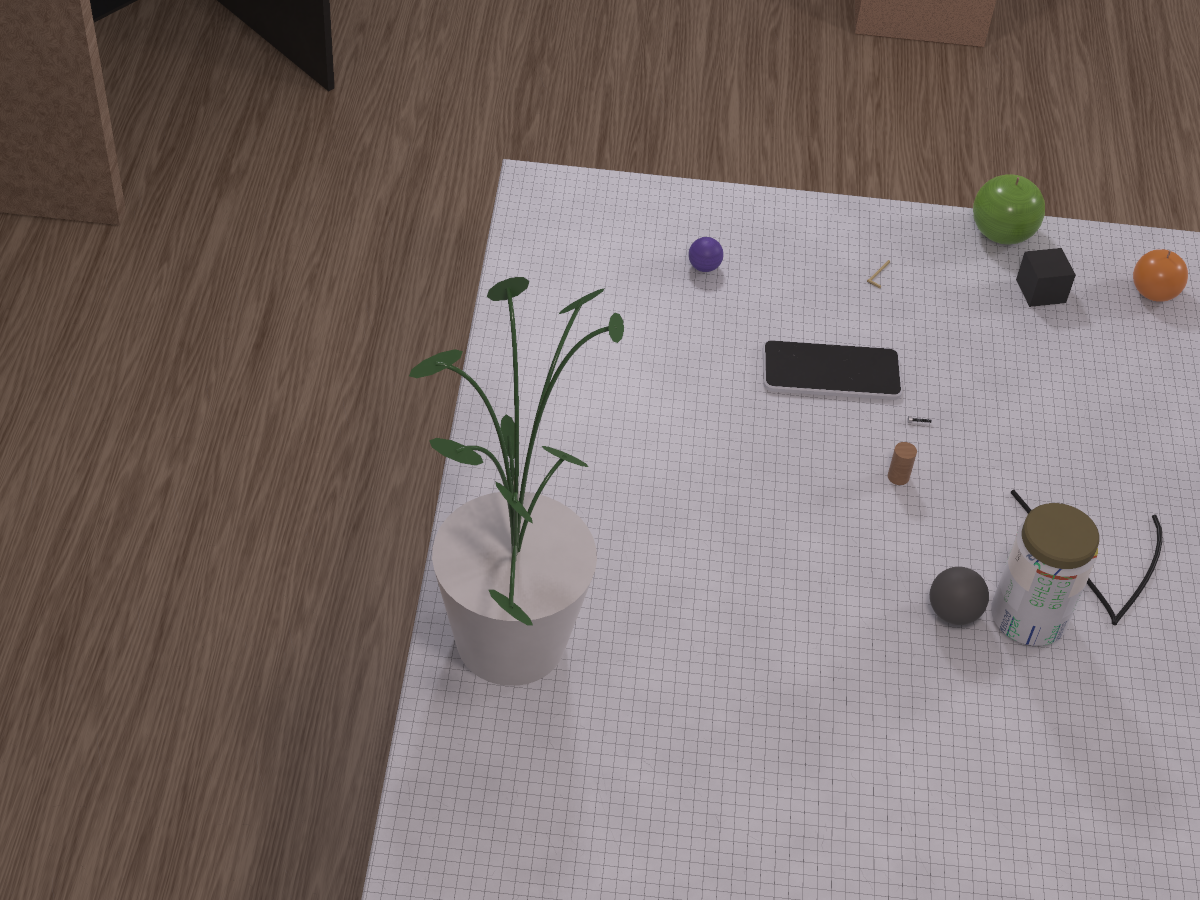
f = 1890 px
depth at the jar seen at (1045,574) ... 1.74 m.
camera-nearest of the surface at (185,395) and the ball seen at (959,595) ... The ball seen at (959,595).
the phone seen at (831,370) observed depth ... 2.04 m.
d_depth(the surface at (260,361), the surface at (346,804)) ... 0.50 m.
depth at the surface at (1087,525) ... 1.75 m.
